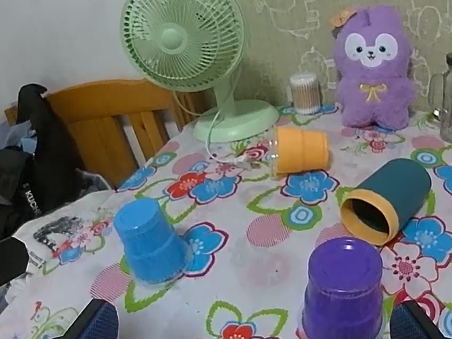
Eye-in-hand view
Query: From one position equally far from both, which of the purple cup at (342, 305) or the purple plush toy would only fit entirely in the frame at a wider zoom?
Result: the purple plush toy
Query: If the purple plush toy is to end up where the blue cup at (156, 252) is now, must it go right or left in the camera view?
Result: left
Query: If held right in front of the wrist camera, which would block less of the view, the purple plush toy or the blue cup at (156, 252)?
Result: the blue cup
Query: In a camera frame with z pointing forward, is the z-offset from the blue cup at (156, 252) to the purple cup at (342, 305) positive or negative?
Result: negative
Query: Consider two claims. First: the orange cup at (301, 150) is farther from the lens than the purple cup at (342, 305). Second: the purple cup at (342, 305) is farther from the lens than the orange cup at (301, 150). Which one is correct, the second claim or the first claim?
Result: the first claim
Query: With pixel x growing to the right, is the x of the blue cup at (156, 252) minus the x of the purple plush toy positive or negative?
Result: negative
